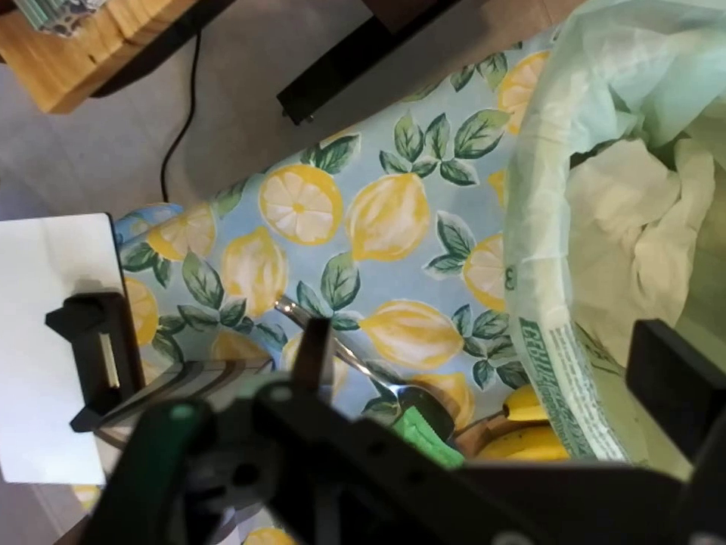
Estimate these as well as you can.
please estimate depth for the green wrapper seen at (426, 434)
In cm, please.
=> 51.6cm.
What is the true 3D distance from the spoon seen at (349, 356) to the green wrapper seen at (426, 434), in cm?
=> 10.3cm.
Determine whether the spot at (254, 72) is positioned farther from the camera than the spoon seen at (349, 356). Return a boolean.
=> True
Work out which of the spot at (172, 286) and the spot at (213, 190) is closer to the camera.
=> The spot at (172, 286).
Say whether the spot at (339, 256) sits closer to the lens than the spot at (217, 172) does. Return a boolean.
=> True
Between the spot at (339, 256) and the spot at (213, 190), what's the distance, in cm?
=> 85.7cm.
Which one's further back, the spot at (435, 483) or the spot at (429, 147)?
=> The spot at (429, 147).
